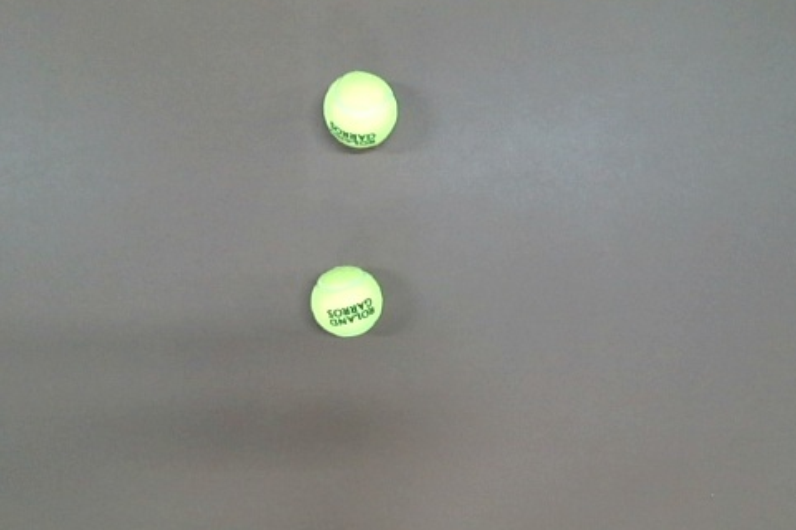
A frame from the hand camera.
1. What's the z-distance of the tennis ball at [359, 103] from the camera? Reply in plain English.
The tennis ball at [359, 103] lies at roughly 22.2 inches from the camera.
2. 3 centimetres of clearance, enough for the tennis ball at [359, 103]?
No.
